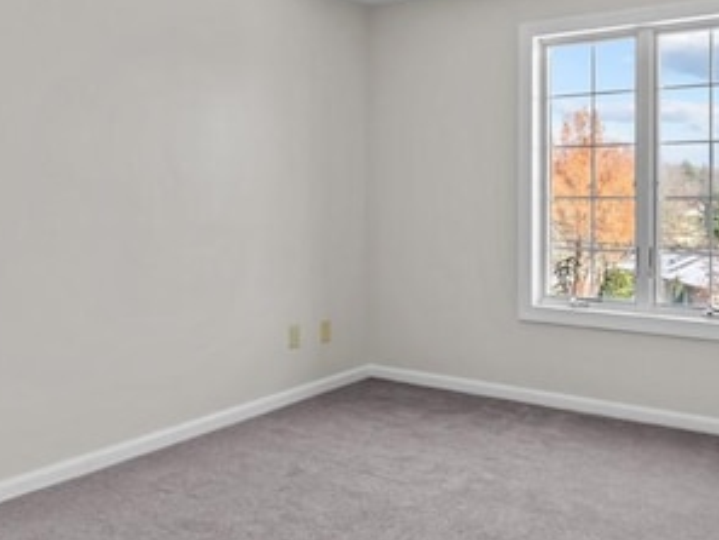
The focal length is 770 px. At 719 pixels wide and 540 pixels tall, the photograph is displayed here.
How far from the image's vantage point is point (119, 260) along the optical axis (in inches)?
142

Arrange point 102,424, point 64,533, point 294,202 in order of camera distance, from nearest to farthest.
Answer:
point 64,533 < point 102,424 < point 294,202

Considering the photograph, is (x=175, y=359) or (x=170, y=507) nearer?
(x=170, y=507)

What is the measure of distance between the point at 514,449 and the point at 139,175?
2.18 metres

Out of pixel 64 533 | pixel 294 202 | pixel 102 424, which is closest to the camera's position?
pixel 64 533

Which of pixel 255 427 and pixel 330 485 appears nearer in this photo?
pixel 330 485

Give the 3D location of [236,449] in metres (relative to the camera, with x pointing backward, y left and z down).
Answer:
(-3.76, 0.58, 0.85)

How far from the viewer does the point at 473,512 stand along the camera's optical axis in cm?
297

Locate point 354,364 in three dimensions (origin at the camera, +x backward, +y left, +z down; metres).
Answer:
(-5.02, 0.02, 0.60)

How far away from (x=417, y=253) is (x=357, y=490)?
1.95 m

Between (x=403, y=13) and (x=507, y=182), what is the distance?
130 cm

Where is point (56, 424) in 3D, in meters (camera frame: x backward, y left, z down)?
(-3.39, 1.27, 0.65)

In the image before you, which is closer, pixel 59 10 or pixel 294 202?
pixel 59 10

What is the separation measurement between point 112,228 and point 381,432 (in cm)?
164

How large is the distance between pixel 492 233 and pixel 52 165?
2.42 meters

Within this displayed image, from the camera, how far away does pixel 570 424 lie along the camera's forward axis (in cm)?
400

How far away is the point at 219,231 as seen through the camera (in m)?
4.07

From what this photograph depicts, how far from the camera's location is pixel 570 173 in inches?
170

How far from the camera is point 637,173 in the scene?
4.02m

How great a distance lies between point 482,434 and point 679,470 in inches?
37.7

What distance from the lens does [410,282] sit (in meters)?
4.89

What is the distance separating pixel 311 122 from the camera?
4.59 metres

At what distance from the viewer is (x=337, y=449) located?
12.2ft
